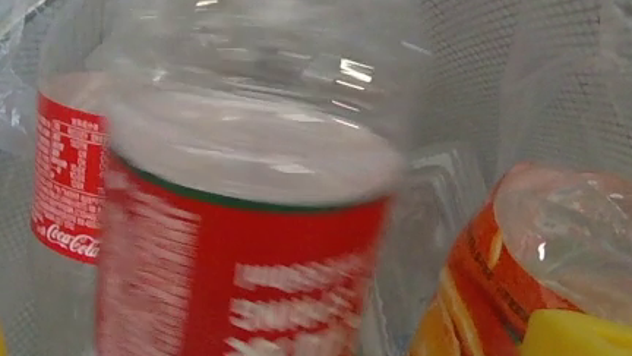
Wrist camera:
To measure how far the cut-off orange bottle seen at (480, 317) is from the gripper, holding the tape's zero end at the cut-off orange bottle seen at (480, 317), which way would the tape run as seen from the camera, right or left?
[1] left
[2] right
1
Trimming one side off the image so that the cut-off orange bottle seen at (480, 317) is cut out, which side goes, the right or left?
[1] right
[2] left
1
